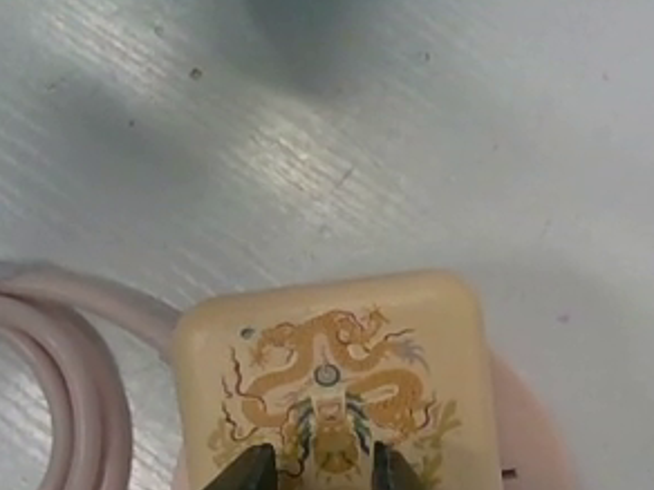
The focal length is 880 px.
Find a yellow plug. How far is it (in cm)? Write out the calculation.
Position in the image: (330, 370)
Edges: (187, 455), (494, 416)
Span in the image = √((494 − 187)² + (455 − 416)²) = 309 px
True span ≈ 5.6 cm
Distance from the camera = focal length × true span / span in the image = 880 × 5.6 / 309 = 15.9 cm
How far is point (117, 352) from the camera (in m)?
0.250
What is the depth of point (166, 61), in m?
0.248
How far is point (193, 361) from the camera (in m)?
0.161
